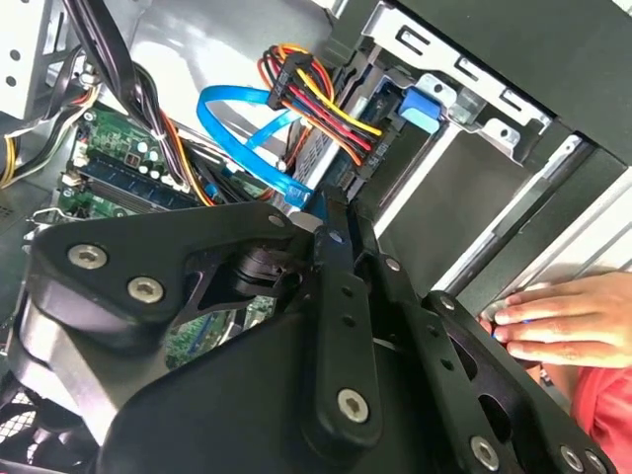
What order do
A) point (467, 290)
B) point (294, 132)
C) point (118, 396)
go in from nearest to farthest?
point (118, 396) → point (467, 290) → point (294, 132)

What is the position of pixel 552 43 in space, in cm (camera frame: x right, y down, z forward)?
(8.2, -6.6, 13.4)

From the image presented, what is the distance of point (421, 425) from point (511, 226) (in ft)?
0.426

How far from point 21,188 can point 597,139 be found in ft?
1.285

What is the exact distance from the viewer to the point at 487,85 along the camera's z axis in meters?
0.144

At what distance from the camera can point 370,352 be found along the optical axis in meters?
0.075

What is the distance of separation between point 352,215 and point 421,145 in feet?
0.169

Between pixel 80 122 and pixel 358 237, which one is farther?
pixel 80 122

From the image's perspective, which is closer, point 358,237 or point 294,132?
point 358,237

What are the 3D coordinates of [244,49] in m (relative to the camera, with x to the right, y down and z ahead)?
(-0.052, -0.138, 0.289)

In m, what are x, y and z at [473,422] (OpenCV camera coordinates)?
(0.029, 0.034, 0.070)

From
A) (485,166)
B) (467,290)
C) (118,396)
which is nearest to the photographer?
(118,396)

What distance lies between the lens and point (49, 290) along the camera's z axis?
0.064 metres

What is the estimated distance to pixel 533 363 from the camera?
410 mm

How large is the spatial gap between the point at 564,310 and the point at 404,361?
36.0 centimetres

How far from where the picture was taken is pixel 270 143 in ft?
1.054

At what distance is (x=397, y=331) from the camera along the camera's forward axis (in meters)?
0.097

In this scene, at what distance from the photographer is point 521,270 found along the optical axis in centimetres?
18.2

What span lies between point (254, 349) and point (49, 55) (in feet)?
0.760

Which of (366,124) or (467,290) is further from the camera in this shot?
(467,290)

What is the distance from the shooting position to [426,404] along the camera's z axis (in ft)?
0.245

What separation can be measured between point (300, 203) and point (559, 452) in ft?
0.366

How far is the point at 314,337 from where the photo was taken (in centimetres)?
7.5
